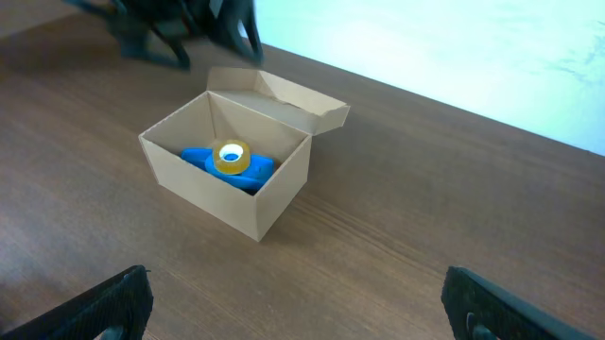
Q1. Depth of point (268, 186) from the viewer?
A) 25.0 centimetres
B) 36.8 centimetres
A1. B

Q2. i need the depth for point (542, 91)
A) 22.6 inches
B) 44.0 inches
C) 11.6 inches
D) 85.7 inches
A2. A

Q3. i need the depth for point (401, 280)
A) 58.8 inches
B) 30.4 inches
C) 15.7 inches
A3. C

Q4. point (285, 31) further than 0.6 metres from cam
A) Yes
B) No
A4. A

